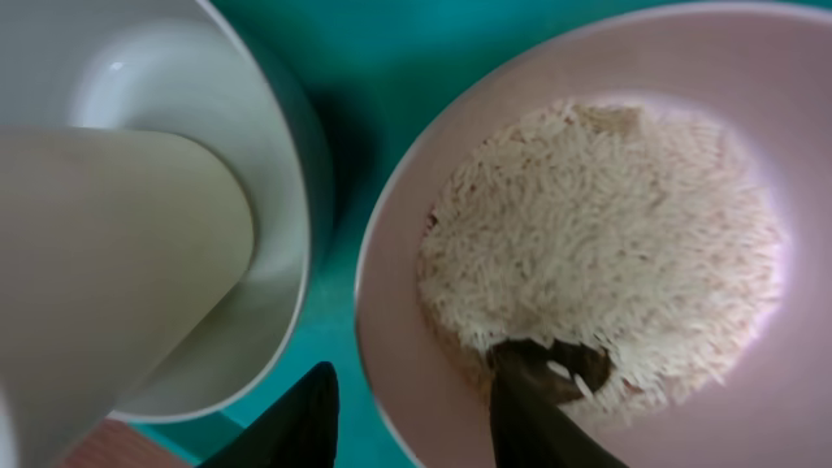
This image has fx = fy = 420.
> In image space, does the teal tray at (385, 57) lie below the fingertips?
No.
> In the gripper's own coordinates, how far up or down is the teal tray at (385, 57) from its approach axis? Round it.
It's 7 cm up.
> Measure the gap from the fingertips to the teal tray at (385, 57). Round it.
9 cm, roughly.
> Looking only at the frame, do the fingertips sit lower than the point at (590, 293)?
Yes.
